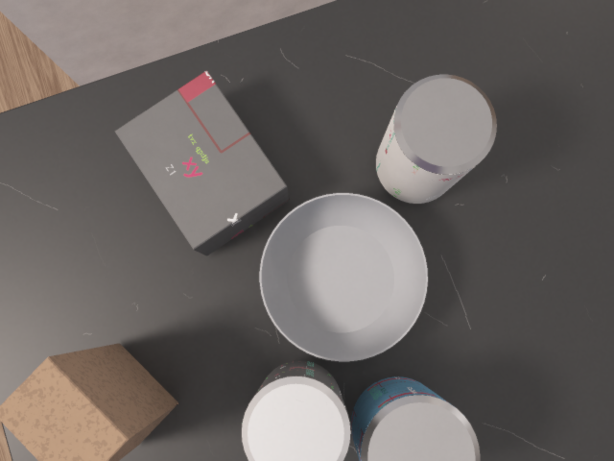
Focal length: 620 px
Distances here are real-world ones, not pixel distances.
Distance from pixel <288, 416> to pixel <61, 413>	13.2 centimeters
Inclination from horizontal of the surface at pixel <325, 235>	0 deg
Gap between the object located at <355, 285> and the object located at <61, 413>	10.0 centimeters
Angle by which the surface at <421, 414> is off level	0 deg
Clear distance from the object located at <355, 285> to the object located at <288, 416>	0.8 centimeters
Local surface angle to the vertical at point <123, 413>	0 deg
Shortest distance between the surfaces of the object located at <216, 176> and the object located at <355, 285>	1.5 centimeters
